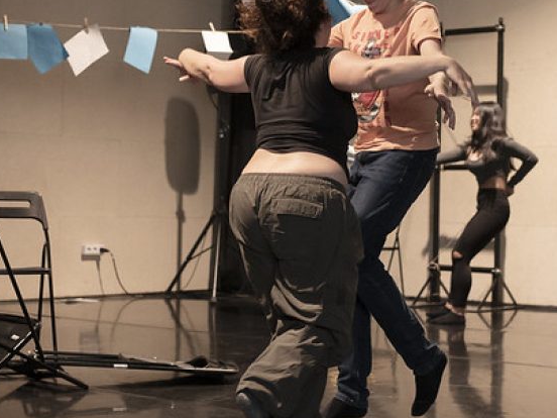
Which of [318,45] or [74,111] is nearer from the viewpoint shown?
[318,45]

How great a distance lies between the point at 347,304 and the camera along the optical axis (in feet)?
9.02

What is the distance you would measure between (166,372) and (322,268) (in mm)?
1577

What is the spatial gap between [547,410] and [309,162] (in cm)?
129

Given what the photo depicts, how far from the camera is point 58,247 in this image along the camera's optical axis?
741 cm

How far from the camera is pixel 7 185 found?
7094 mm

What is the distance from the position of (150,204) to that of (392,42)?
5.00 metres

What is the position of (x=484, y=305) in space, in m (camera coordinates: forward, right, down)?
(7.53, 1.43, 0.67)

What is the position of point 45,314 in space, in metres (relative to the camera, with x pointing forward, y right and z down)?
(6.29, -1.32, 0.60)

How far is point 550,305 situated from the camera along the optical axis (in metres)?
7.51

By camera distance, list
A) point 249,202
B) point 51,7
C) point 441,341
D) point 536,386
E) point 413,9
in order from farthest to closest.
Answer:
1. point 51,7
2. point 441,341
3. point 536,386
4. point 413,9
5. point 249,202

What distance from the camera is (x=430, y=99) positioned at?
314 cm

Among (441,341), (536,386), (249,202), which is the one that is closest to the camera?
(249,202)

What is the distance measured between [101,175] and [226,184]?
108cm

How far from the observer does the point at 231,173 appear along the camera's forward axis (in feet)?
27.2

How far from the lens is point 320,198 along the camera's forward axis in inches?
105

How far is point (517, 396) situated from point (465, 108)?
4.45 meters

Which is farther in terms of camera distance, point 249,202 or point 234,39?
point 234,39

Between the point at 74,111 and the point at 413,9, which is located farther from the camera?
the point at 74,111

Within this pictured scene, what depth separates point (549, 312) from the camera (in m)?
7.14

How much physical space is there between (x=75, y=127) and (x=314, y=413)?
5.01m

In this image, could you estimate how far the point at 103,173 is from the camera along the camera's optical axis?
25.2 ft

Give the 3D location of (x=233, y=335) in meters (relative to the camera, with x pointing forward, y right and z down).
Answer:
(5.40, -0.22, 0.62)
